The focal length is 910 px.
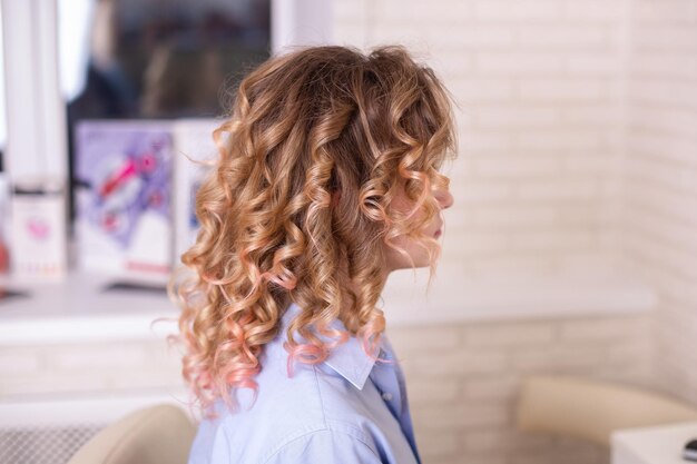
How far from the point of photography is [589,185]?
7.90ft

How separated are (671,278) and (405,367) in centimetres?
69

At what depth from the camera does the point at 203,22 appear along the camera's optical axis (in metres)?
2.57

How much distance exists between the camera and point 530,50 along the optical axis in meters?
2.31

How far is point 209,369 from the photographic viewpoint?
1.38m

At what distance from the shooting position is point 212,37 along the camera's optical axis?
258 cm

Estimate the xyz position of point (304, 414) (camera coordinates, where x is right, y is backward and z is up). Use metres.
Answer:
(-0.06, -1.14, -0.23)

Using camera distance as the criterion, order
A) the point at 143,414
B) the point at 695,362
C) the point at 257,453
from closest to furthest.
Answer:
the point at 257,453, the point at 143,414, the point at 695,362

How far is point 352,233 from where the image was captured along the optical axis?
1257mm

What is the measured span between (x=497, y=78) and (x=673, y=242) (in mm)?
591

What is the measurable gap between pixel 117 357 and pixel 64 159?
666mm

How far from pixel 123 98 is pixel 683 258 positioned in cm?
158

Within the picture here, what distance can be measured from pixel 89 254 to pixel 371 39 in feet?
3.20

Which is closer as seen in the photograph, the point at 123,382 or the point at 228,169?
the point at 228,169

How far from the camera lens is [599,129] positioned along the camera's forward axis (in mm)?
2389

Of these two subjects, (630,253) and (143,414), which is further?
(630,253)

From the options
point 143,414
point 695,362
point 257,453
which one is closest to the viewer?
point 257,453

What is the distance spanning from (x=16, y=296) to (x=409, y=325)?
983 mm

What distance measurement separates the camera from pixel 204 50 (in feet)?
8.51

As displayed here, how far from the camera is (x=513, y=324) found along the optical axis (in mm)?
2332

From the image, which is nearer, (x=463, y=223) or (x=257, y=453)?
(x=257, y=453)

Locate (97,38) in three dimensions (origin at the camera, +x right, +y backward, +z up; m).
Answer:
(-0.71, -2.55, 0.55)

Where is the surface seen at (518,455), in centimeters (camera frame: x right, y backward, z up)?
(45, -242, -60)
